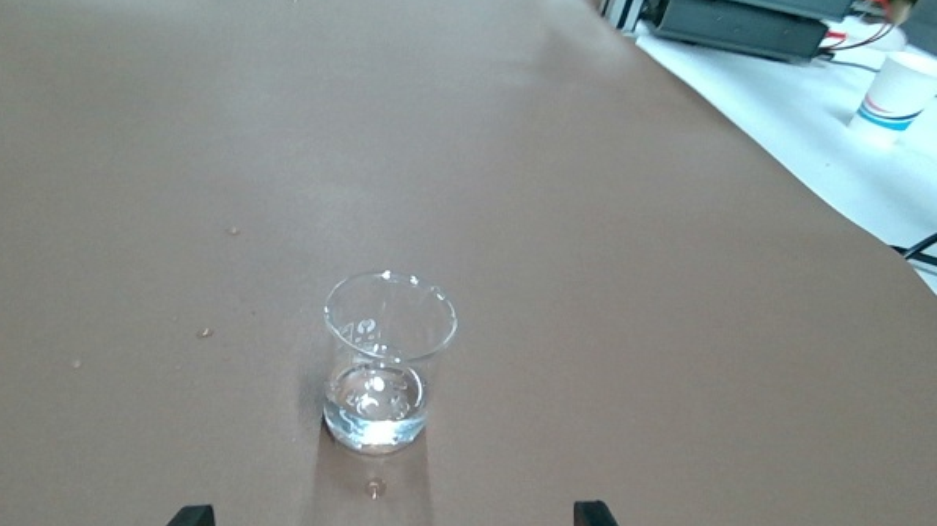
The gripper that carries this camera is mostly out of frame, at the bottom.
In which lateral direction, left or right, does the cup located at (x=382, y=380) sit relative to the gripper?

left

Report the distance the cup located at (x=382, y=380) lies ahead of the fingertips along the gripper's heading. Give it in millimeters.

roughly 101 mm

